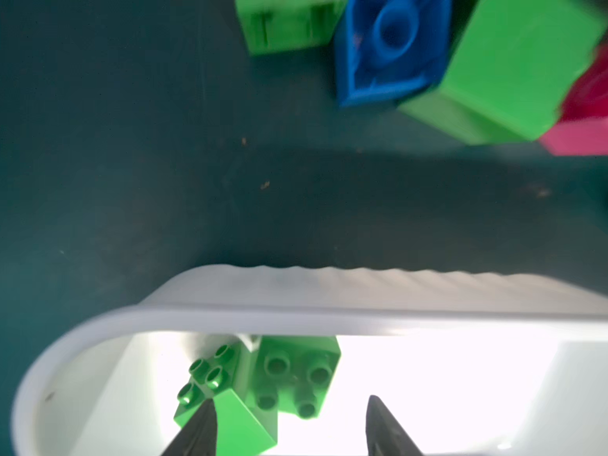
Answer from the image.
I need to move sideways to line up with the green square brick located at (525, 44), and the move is 0.070 metres right.
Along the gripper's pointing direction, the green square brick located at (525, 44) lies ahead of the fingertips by 0.032 metres.
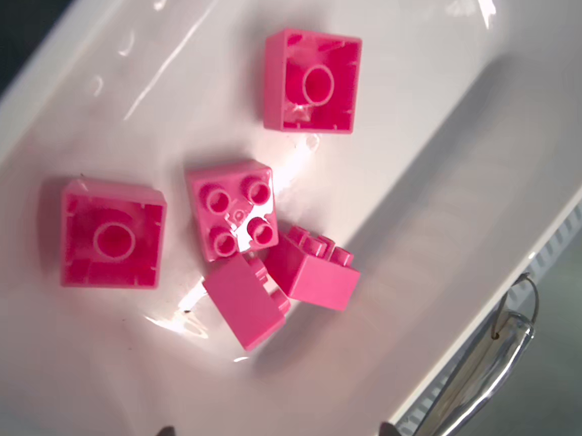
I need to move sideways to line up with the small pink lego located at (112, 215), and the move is 0.055 metres left.
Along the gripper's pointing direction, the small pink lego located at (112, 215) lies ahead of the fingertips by 0.046 metres.
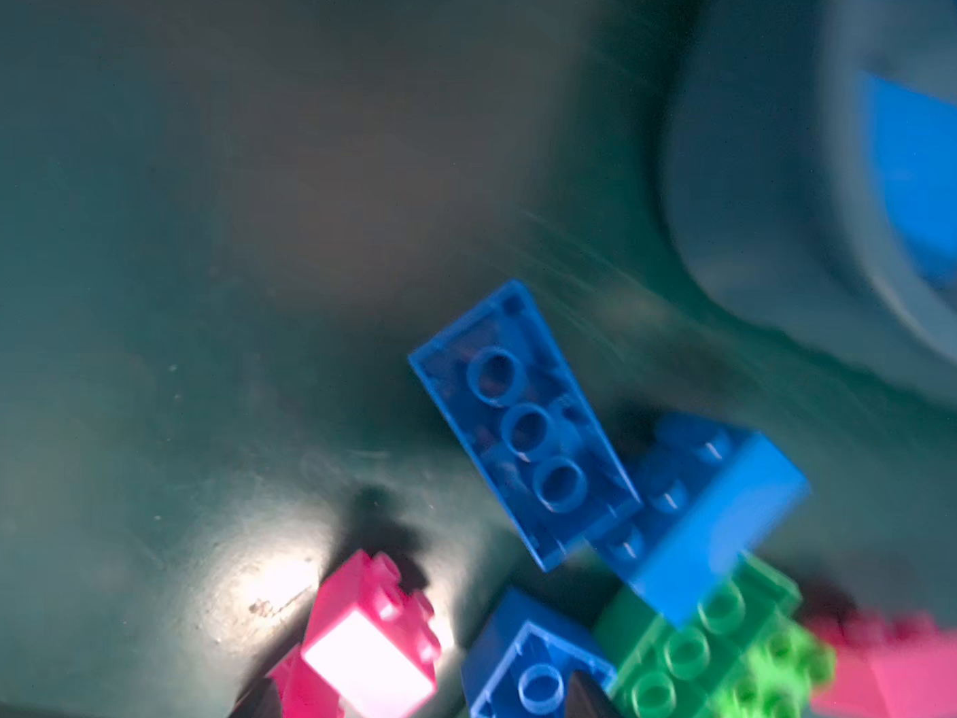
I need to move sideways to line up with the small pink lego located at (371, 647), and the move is 0.012 metres left.
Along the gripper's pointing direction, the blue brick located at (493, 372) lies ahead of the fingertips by 0.048 metres.
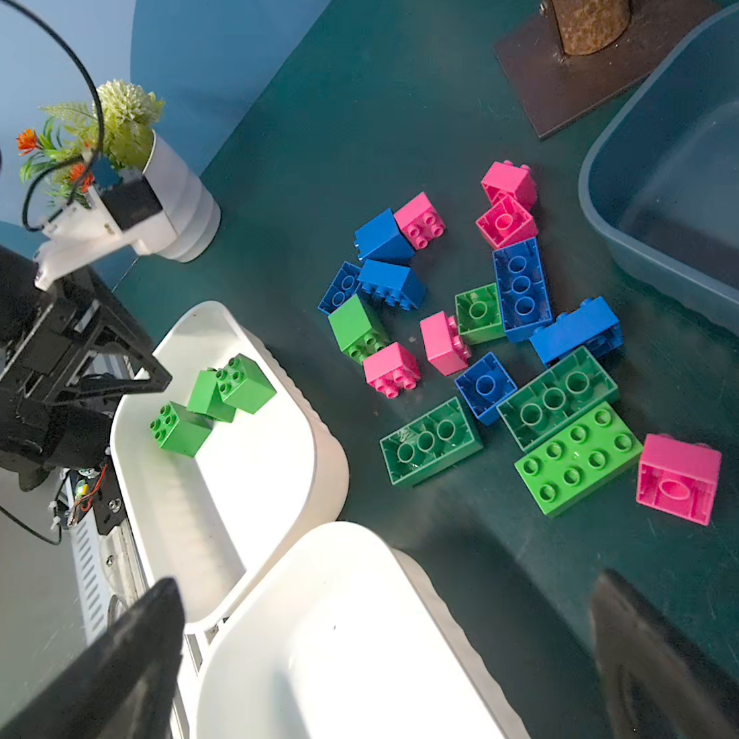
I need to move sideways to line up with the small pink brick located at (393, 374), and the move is 0.016 metres right.
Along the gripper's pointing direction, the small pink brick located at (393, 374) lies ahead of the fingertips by 0.225 metres.
